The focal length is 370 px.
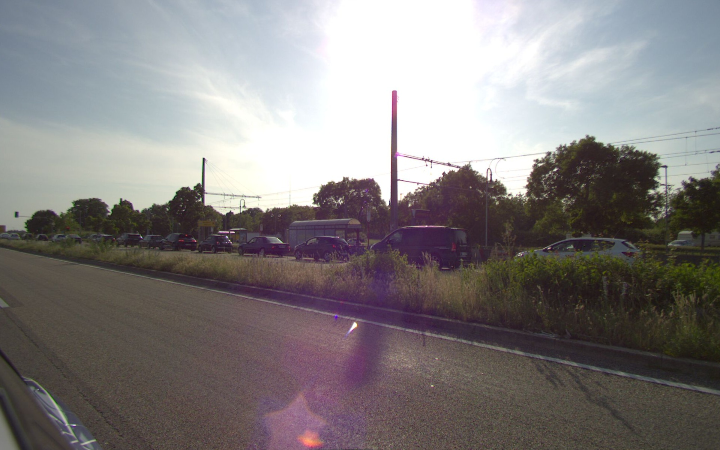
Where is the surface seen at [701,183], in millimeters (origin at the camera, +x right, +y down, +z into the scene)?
(28843, -3286, 31098)

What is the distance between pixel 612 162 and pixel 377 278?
2739cm

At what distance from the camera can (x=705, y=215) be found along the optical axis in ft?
98.7

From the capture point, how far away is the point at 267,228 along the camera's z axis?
74.4 metres

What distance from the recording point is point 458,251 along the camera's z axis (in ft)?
52.9

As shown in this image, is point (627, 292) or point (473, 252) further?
point (473, 252)

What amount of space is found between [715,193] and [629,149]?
11.1 meters

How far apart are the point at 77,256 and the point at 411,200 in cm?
3530

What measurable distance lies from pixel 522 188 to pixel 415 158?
37.7 feet

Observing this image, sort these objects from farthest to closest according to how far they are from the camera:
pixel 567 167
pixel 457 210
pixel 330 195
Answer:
pixel 330 195 > pixel 457 210 > pixel 567 167

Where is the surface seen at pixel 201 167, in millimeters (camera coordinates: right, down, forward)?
(-20526, -7339, 50368)

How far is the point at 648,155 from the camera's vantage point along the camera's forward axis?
26.6 meters

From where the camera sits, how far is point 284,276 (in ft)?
29.1

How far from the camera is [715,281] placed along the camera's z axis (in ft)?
15.3

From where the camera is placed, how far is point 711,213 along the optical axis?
3091 centimetres

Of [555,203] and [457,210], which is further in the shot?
[457,210]

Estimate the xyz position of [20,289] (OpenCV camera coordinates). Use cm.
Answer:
(-900, 172, 1010)

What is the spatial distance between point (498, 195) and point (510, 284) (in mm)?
32331

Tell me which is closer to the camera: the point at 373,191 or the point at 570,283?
the point at 570,283

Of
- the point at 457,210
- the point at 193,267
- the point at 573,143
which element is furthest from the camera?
the point at 457,210

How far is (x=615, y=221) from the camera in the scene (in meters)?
27.2

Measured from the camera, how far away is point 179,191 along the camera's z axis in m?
43.5

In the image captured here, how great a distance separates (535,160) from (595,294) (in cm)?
2917
